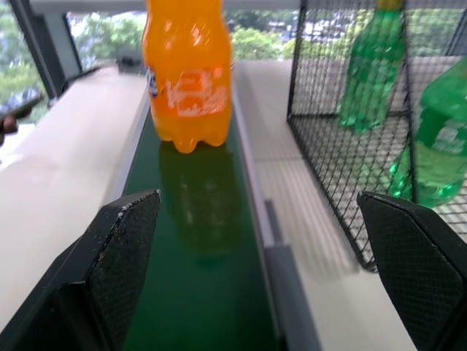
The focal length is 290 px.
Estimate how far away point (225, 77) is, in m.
0.208
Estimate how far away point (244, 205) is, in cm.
17.5
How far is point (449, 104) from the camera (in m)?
0.218
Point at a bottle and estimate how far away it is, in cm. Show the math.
Location: (187, 81)
Opposite edges: (148, 76), (230, 76)
Span in the image = 230 − 148 = 82 px
Real span ≈ 5.9 cm
Depth = focal length × real span ÷ span in the image = 290 × 5.9 ÷ 82 = 20.9 cm
